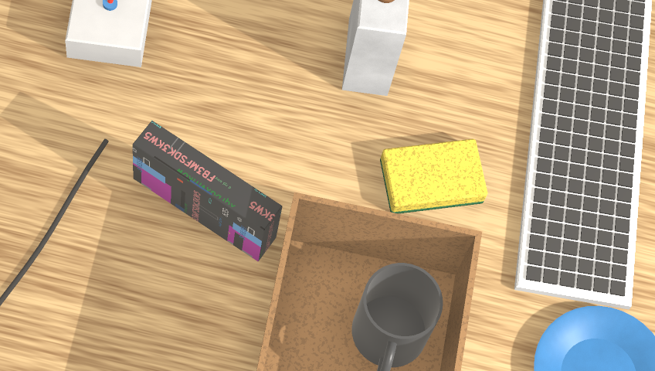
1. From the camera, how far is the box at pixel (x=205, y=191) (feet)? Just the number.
5.4
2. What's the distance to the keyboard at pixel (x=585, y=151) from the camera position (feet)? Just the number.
5.9
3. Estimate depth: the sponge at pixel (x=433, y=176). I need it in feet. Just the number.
5.8
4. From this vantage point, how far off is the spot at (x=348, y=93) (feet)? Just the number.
6.0
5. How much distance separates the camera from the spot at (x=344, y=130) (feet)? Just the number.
5.9
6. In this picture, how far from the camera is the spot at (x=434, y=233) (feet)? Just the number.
5.4
